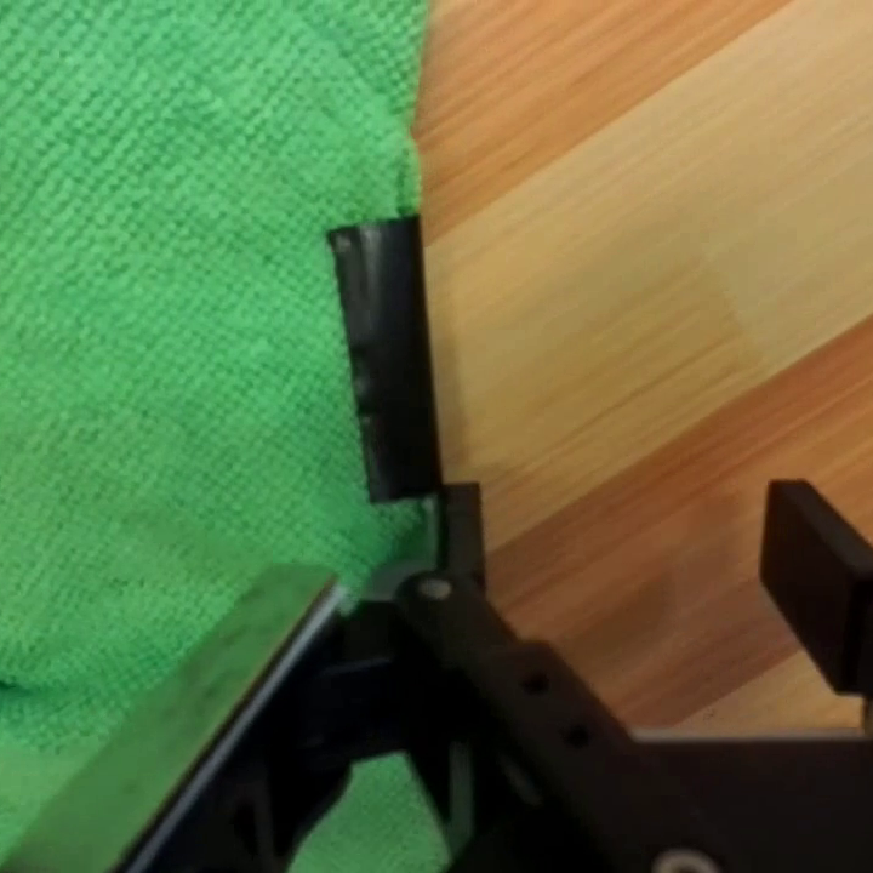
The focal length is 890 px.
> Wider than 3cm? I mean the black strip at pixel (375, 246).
No.
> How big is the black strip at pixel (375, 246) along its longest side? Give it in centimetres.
5.0cm.
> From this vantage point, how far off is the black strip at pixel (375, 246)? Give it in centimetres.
14.9cm.
